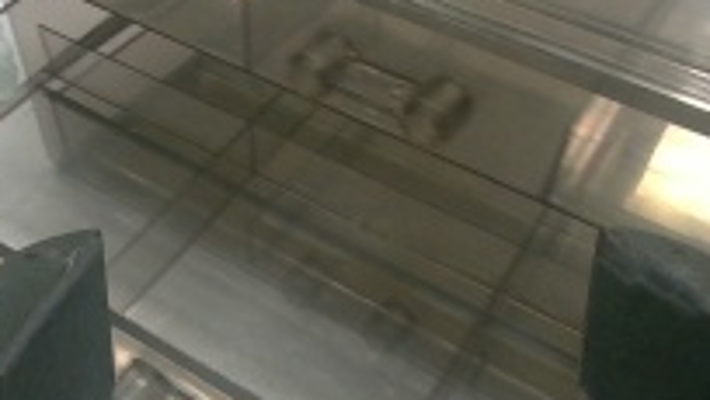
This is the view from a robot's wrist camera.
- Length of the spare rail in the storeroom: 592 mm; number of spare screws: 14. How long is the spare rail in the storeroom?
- 592 mm
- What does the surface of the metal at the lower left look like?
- It looks smooth and greyish, with a soft, slightly streaky sheen.
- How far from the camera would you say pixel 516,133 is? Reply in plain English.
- About 5.7 inches from the camera.
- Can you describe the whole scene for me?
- This is a blurry, tilted view of smoky, see-through panels with metallic edges and a handle-like fitting near the top. Two dark gripper fingers show at the lower left and lower right. A bright patch of light glows on the right side.
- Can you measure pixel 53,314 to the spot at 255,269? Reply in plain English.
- The distance is about 5.7 inches.
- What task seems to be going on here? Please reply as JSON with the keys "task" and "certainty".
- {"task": "possibly reaching toward a handle-like fitting on a see-through panel", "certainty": "low"}
